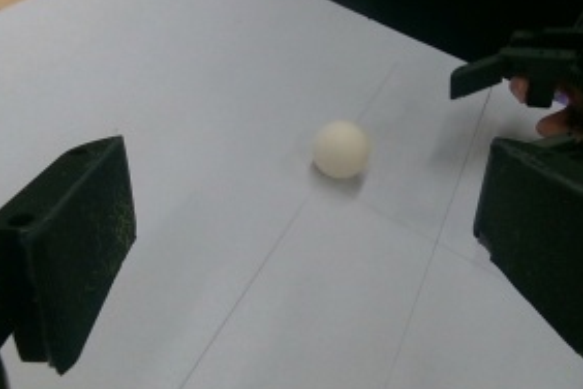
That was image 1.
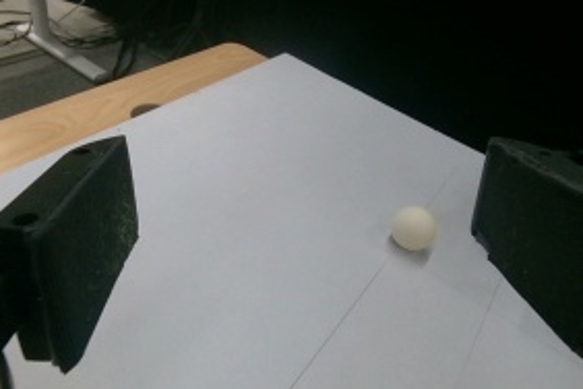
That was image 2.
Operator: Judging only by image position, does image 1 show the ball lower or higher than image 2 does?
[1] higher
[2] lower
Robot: 1
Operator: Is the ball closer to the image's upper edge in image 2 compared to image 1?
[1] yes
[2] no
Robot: 2
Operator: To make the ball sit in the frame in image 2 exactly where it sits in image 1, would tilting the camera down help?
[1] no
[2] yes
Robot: 2
